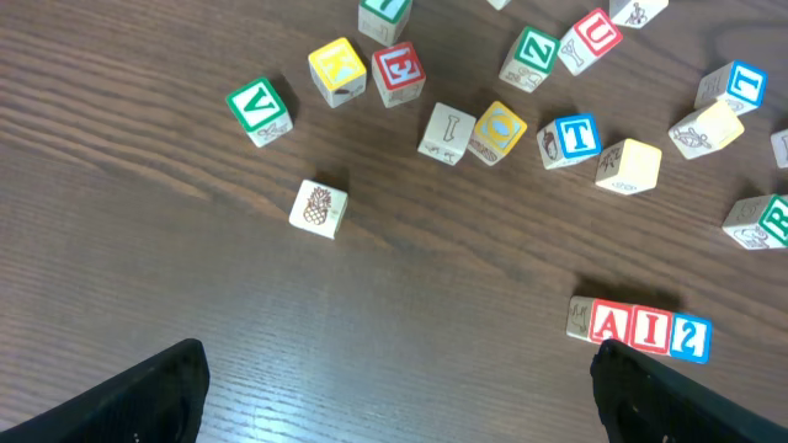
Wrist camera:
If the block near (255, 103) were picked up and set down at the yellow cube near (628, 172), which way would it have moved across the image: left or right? right
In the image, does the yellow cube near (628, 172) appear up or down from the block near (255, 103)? down
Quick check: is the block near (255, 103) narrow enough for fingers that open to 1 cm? no
